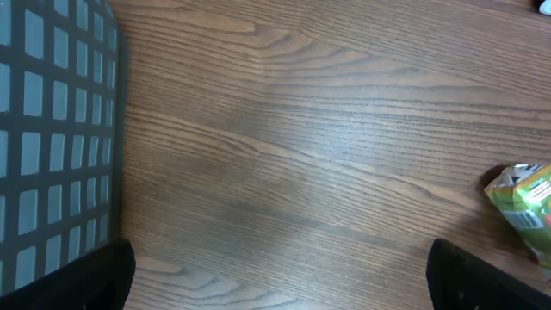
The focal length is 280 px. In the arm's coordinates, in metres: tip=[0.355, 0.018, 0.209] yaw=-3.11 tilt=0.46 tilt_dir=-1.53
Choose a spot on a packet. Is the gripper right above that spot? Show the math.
Packet: at (519, 189)
Going straight down, the gripper lands at: (276, 186)
Error right in the picture: about 0.231 m
Error up in the picture: about 0.005 m
Picture right, in the arm's axes = (cos(yaw), sin(yaw)) = (cos(-3.11), sin(-3.11)) = (-1.000, -0.032)
Picture up, in the arm's axes = (-sin(yaw), cos(yaw)) = (0.032, -1.000)
Move = error right * picture right + error up * picture up = 0.231 * (-1.000, -0.032) + 0.005 * (0.032, -1.000) = (-0.231, -0.012) m
Target = tip + move = (0.355, 0.018) + (-0.231, -0.012) = (0.124, 0.006) m
Distance to move = sqrt((-0.231)^2 + (-0.012)^2) = 0.231 m
Lined up (within 0.02 m)? 0.231 >= 0.02, so no
